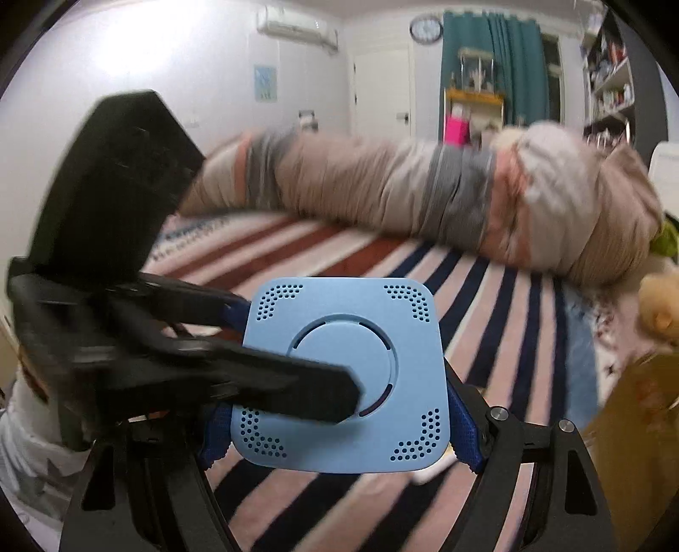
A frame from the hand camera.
In this image, point (360, 118) is behind point (514, 363) by roughly 258.8 centimeters.
The photo places point (441, 249) at a depth of 58.9 centimeters.
The estimated depth of point (509, 107) from the camera is 169.3 centimeters.
Relative to the camera, point (232, 306) sits at a depth of 13.9 centimeters.
Seen from the camera, of point (432, 172) and point (286, 132) the further one is point (286, 132).
Point (286, 132) and point (232, 306) sit about 73.0 centimeters from each other.
